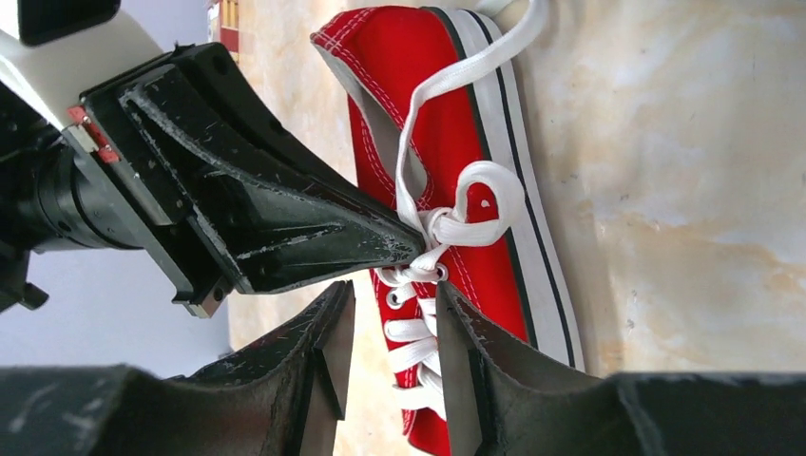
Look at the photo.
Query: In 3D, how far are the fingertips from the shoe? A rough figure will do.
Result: 52 millimeters
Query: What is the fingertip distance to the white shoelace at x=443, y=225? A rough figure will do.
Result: 29 millimeters
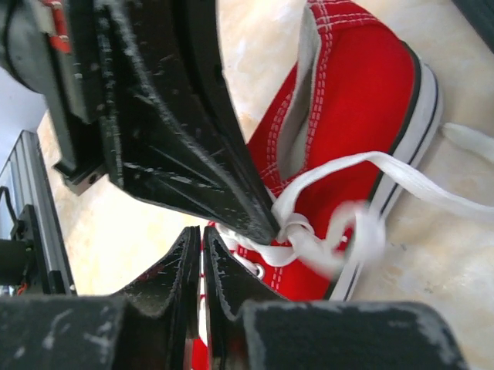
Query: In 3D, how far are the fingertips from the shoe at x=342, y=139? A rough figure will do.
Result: 75 millimeters
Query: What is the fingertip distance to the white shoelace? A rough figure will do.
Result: 50 millimeters
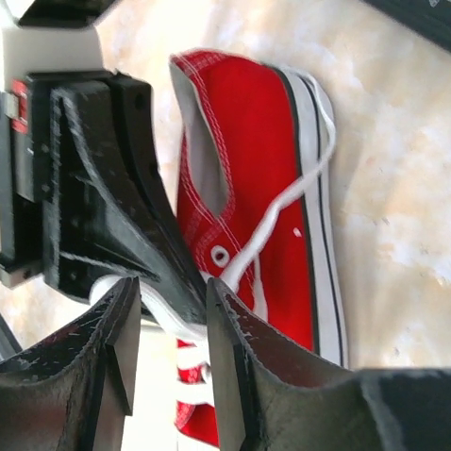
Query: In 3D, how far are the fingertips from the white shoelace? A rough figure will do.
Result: 87 millimeters
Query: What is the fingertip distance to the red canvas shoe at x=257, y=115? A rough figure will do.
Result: 106 millimeters
